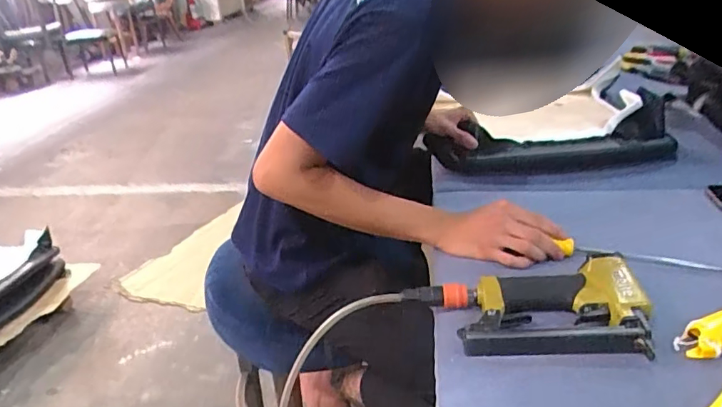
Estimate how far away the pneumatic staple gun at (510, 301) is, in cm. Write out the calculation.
Endpoints: (403, 297), (650, 302)
Real size ≈ 26.7 cm
Size in pixels = sqrt((650 - 403)^2 + (302 - 297)^2) = 247 px
Focal length ≈ 520 px
Depth = focal length * real size / size in pixels = 520 * 26.7 / 247 = 56.2 cm
